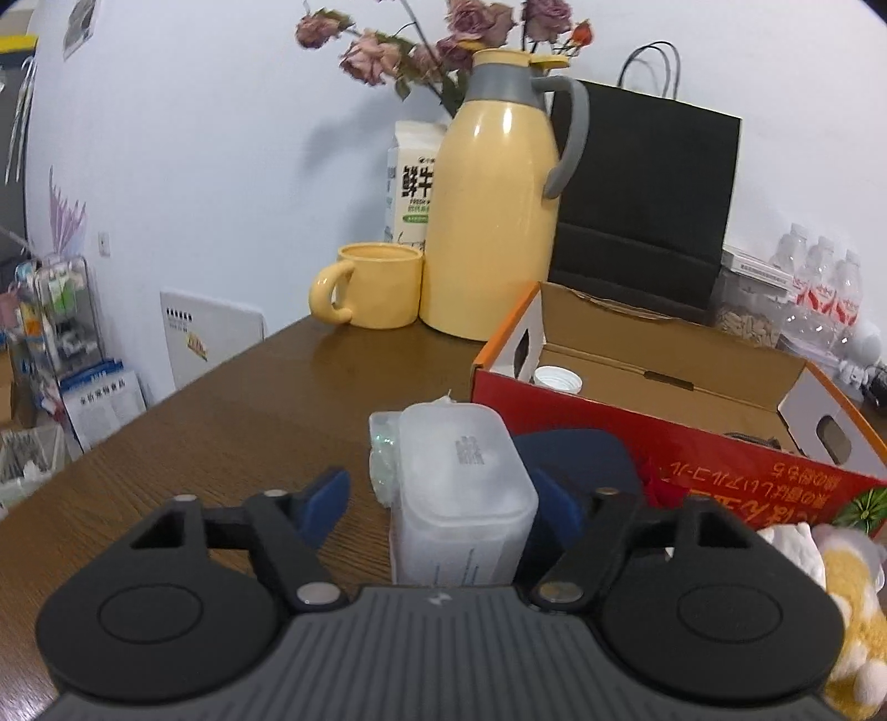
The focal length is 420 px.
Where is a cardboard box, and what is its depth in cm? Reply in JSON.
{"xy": [666, 384], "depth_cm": 38.9}
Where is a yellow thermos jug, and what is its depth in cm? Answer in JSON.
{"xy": [500, 176], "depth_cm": 36.0}
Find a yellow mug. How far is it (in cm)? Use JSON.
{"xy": [374, 279], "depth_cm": 41.5}
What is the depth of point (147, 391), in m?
1.211
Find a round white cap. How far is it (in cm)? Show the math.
Position in the image: (552, 376)
Edges: (533, 372), (581, 384)
Apparent span = √((581 - 533)² + (384 - 372)²) = 49 px
Physical span ≈ 4.2 cm
Depth = focal length × physical span / apparent span = 420 × 4.2 / 49 = 36.0 cm
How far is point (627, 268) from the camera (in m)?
0.486
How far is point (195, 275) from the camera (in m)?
0.906
